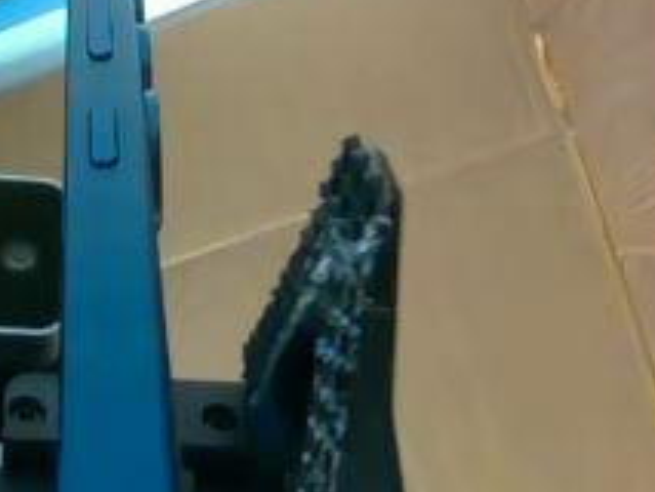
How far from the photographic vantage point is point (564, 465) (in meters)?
0.914

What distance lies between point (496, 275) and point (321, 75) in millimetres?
238

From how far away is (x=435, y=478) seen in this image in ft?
3.001

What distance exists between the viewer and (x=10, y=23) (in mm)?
961

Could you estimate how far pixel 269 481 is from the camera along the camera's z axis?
191mm

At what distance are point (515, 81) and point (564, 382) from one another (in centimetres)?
26.6

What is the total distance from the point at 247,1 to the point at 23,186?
2.463 feet

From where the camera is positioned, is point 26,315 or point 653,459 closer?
point 26,315

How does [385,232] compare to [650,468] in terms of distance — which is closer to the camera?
[385,232]

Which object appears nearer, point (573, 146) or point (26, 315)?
point (26, 315)

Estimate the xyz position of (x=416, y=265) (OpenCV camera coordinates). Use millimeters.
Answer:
(75, 20, 933)

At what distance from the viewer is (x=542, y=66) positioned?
94.7 centimetres

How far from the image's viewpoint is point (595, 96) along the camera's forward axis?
0.859 meters

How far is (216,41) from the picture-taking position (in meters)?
0.957

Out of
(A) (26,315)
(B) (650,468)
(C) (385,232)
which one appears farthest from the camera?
(B) (650,468)

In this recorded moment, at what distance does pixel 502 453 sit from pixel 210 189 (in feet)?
1.158

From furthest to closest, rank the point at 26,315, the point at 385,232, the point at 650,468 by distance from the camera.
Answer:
the point at 650,468
the point at 26,315
the point at 385,232

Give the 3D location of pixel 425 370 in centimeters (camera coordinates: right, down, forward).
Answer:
(8.4, 11.2, 92.4)

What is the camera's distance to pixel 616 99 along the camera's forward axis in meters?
0.816

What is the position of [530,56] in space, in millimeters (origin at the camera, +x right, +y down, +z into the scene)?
(168, -161, 950)

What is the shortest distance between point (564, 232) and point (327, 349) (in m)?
0.807

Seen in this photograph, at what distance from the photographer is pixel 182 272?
936 mm

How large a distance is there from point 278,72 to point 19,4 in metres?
0.261
